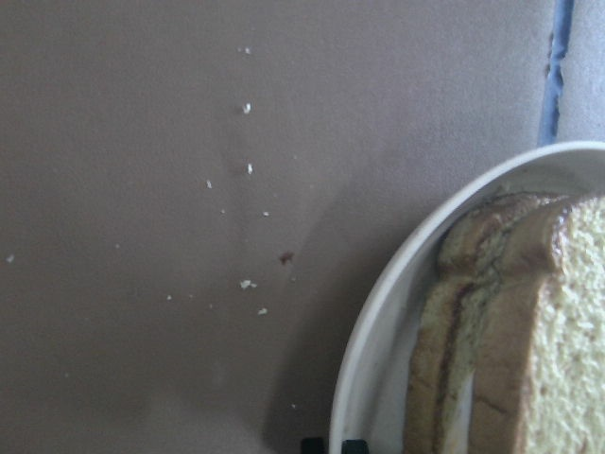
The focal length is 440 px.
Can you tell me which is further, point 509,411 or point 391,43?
point 391,43

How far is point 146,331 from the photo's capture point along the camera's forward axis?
0.138 meters

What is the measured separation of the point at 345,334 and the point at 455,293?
1.63 inches

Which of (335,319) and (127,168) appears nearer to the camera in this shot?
(127,168)

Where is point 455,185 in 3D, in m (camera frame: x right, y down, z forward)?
(0.060, -0.017, 0.173)

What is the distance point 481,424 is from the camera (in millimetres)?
126

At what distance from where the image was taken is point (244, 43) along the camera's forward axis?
5.52 inches

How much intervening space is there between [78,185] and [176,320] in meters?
0.050

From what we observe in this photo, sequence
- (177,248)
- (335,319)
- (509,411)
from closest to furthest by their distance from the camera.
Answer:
(509,411), (177,248), (335,319)

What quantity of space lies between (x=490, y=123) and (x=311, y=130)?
77 millimetres

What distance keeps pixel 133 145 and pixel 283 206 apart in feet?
0.165

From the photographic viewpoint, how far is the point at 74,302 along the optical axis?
13.0 cm

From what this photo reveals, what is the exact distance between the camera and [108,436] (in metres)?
0.136

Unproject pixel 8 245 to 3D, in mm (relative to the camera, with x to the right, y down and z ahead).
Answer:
(-82, 4, 123)

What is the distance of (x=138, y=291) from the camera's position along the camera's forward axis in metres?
0.136

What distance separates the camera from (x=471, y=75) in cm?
17.1

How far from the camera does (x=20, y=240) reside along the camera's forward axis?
12.4cm

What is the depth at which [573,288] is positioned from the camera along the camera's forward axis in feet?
0.414

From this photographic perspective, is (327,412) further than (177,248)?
Yes

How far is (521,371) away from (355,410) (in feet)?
0.211

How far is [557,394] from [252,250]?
9.8 cm

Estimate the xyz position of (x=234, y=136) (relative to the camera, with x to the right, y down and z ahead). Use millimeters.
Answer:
(-22, -30, 142)

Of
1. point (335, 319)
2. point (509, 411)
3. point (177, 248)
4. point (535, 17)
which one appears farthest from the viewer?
point (535, 17)
